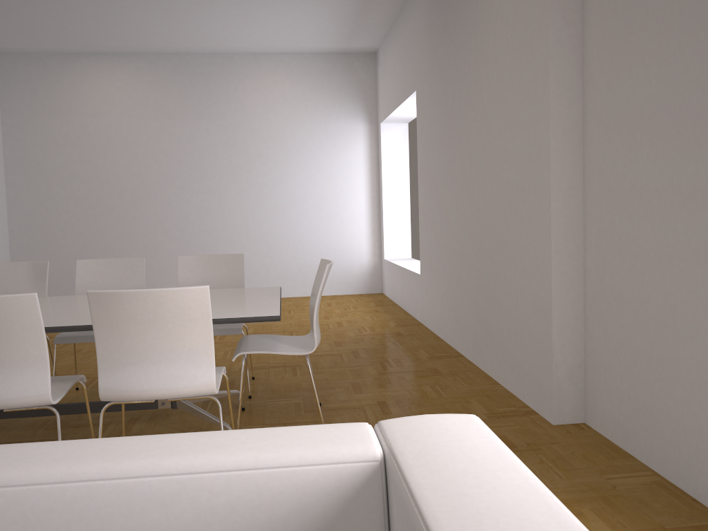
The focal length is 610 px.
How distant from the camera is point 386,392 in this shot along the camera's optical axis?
4.08 m

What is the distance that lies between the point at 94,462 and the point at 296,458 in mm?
288

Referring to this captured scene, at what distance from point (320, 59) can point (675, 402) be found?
7.30 metres

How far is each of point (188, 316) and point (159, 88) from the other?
22.6 feet

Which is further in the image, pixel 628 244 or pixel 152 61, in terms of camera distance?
pixel 152 61

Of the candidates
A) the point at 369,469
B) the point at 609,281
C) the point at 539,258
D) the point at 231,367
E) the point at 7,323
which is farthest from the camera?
the point at 231,367

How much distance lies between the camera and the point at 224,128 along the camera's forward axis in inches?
342

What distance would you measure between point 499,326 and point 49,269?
681 cm

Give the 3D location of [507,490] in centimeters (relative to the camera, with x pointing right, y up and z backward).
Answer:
(19, -29, -75)

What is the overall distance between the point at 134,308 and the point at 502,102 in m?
2.66

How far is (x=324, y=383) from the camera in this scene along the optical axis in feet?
14.3

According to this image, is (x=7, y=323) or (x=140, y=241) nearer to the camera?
(x=7, y=323)

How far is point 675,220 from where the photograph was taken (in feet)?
8.35

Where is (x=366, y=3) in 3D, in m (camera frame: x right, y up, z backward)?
(0.13, 2.75, -6.77)

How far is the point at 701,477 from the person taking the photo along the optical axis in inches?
96.2

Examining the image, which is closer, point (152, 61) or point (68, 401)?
point (68, 401)

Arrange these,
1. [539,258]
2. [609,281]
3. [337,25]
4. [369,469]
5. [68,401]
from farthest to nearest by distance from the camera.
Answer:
[337,25] → [68,401] → [539,258] → [609,281] → [369,469]

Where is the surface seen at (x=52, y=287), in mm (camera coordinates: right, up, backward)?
(-4196, -492, -8543)

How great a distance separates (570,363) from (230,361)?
2.83 m

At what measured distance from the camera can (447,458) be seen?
0.86m

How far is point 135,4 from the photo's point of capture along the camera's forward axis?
21.6ft

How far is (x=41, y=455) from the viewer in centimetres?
90

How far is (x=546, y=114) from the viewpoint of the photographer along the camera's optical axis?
3.31 meters
